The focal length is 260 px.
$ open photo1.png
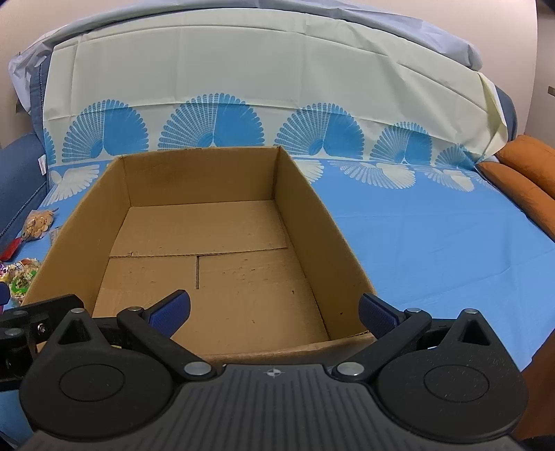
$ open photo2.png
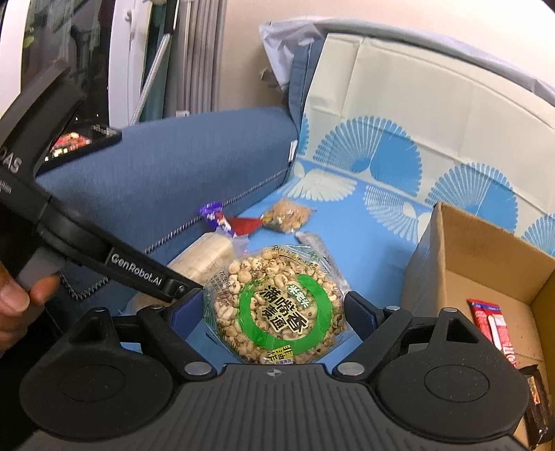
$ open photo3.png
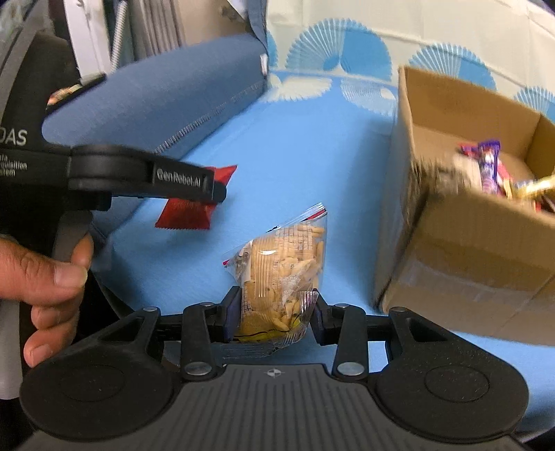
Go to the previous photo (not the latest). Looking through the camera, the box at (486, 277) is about thirty-one centimetres away.
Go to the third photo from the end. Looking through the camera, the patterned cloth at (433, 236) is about forty-four centimetres away.
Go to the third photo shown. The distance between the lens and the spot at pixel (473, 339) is fifteen centimetres.
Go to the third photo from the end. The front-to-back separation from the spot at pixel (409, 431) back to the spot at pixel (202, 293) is twenty-five centimetres.
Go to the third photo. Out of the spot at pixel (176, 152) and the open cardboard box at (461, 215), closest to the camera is the open cardboard box at (461, 215).
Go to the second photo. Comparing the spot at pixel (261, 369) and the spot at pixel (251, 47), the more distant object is the spot at pixel (251, 47).
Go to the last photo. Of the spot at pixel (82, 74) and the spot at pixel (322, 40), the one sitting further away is the spot at pixel (82, 74).
